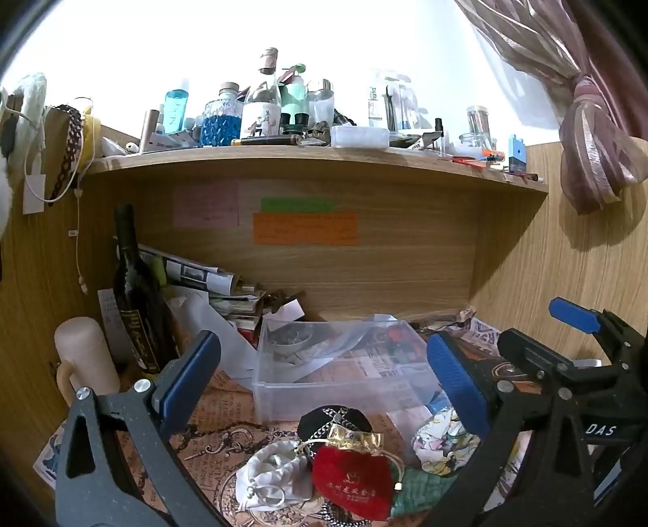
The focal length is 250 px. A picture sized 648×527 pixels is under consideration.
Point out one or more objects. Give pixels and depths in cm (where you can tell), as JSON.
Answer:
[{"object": "red velvet pouch", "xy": [352, 483]}, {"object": "green knit cloth", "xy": [421, 487]}, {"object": "cream mug", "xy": [85, 357]}, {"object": "black pouch", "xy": [324, 422], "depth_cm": 20.3}, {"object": "shelf", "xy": [308, 156], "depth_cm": 25.4}, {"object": "dark wine bottle", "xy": [134, 300], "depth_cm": 24.5}]

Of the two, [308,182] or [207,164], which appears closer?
[207,164]

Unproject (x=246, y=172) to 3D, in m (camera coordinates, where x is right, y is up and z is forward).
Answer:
(-0.121, 0.140, 0.360)

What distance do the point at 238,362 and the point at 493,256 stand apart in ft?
1.872

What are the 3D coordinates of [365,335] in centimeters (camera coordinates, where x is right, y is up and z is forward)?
(7.7, -13.9, 45.4)

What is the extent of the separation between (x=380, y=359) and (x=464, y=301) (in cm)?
30.7

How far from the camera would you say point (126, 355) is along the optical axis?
0.970 feet

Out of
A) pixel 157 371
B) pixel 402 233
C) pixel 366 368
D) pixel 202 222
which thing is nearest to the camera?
pixel 157 371

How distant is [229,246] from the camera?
47.4 cm

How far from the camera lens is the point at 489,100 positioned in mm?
440

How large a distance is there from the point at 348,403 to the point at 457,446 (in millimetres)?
148

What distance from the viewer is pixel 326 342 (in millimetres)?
445

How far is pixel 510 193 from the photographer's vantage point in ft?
1.310

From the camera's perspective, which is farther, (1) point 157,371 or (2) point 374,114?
(2) point 374,114

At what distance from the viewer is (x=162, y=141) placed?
24.8cm

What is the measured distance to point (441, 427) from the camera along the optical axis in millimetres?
194

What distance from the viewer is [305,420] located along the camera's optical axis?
8.26 inches

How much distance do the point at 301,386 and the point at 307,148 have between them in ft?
0.866
